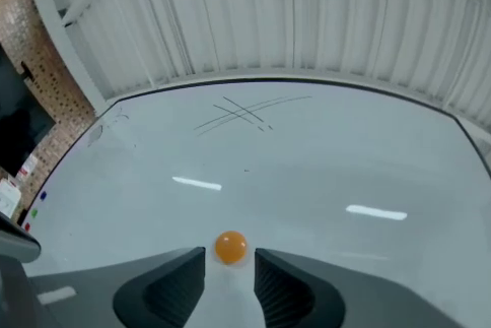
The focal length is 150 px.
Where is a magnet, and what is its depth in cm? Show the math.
Position in the image: (230, 248)
Endpoints: (214, 247), (246, 247)
Apparent size = 246 - 214 = 32 px
Physical size ≈ 2.9 cm
Depth = focal length * physical size / apparent size = 150 * 2.9 / 32 = 13.6 cm
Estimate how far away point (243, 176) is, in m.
0.186
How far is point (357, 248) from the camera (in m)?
0.108
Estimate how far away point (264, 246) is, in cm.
13.2
